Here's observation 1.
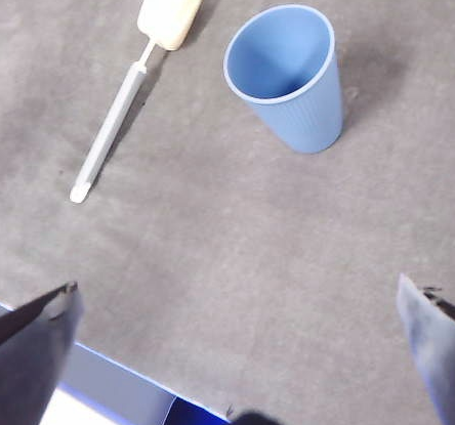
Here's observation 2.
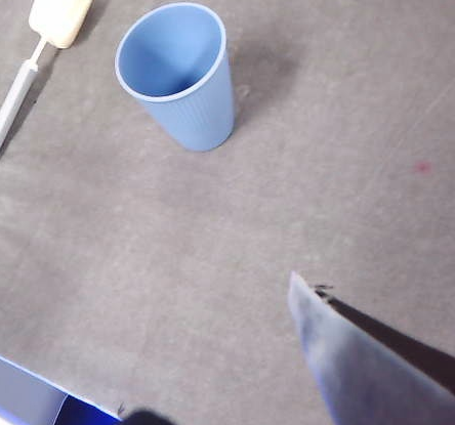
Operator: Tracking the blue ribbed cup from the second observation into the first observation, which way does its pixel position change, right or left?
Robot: right
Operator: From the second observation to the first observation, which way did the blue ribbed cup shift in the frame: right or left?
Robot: right
